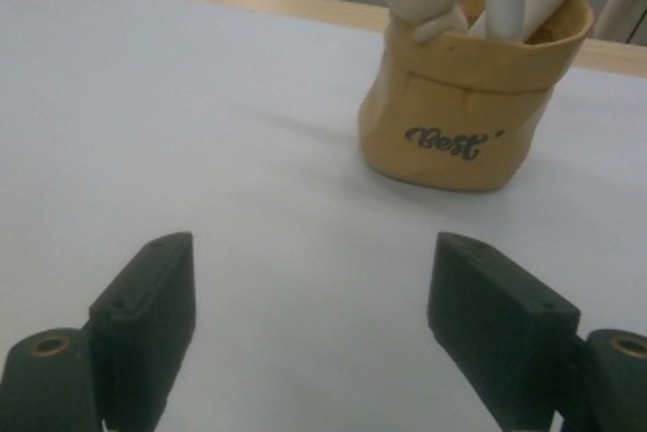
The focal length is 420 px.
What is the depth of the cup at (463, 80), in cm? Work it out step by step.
Physical size ≈ 7.0 cm
Edge pixels: (384, 55), (544, 107)
Apparent size = √((544 - 384)² + (107 - 55)²) = 168 px
Depth = focal length · physical size / apparent size = 420 · 7.0 / 168 = 17.5 cm
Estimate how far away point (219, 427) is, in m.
0.146
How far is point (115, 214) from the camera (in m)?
0.214
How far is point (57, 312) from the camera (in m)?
0.178
